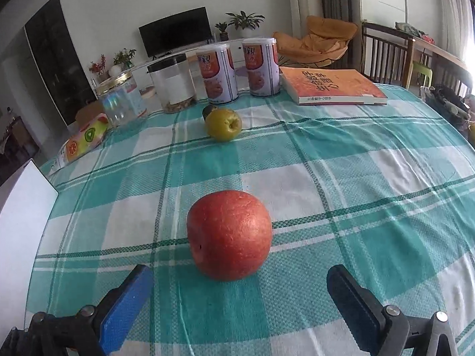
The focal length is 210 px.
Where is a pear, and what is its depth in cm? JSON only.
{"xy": [223, 124], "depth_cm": 25.6}
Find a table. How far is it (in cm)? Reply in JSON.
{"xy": [403, 184], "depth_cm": 18.9}
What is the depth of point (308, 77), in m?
0.348
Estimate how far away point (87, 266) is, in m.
0.189
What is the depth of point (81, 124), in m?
2.064
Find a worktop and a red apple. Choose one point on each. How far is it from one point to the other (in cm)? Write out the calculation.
Worktop: pixel (353, 184), depth ~ 20.2 cm
Red apple: pixel (230, 235), depth ~ 12.3 cm
Offset in the image plane ~ 13.8 cm
Depth offset = 20.2 - 12.3 = 7.9 cm
Total distance = sqrt(offset in the image plane**2 + depth offset**2) = sqrt(13.8**2 + 7.9**2) = 15.9 cm
